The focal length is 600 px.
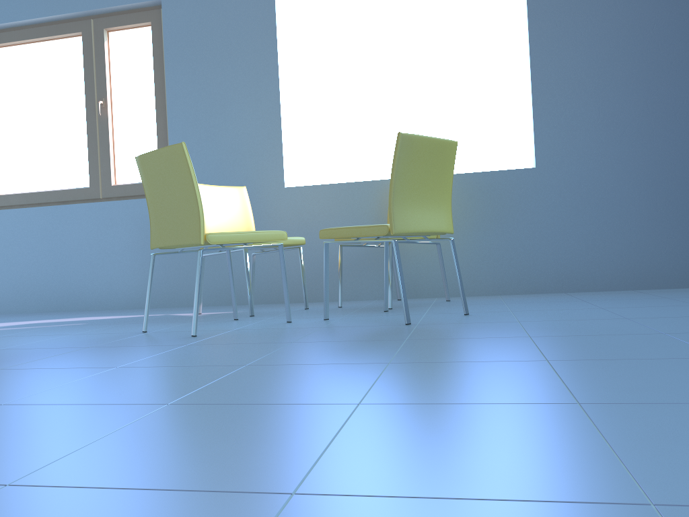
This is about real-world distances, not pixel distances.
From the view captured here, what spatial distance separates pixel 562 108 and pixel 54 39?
3365 mm

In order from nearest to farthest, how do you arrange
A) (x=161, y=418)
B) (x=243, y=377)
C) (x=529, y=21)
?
1. (x=161, y=418)
2. (x=243, y=377)
3. (x=529, y=21)

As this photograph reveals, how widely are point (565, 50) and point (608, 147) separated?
59 cm

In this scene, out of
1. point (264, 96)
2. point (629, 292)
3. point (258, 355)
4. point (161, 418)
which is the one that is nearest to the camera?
point (161, 418)

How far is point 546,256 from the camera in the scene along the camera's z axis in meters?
3.35

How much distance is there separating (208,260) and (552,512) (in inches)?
133

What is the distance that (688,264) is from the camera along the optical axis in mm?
3202

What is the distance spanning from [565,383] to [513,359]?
27 cm

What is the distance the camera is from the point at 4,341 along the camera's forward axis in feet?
7.58

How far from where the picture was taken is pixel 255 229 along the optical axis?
146 inches

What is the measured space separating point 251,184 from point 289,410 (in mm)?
2850

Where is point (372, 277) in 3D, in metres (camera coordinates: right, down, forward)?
(0.17, 0.11, 3.56)

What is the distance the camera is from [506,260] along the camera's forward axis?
134 inches

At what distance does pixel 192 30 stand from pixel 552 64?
2.20 m

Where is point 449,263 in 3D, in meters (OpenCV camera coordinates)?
(0.61, 0.03, 3.46)

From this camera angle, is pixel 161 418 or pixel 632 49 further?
pixel 632 49

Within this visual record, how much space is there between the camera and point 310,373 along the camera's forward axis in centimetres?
132

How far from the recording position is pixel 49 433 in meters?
0.92

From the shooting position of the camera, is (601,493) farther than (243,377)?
No

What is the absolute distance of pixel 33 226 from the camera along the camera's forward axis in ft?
13.2

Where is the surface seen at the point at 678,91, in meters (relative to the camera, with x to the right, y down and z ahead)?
(1.80, -0.90, 3.21)

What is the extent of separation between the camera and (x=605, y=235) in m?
3.29

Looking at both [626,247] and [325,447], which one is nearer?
[325,447]
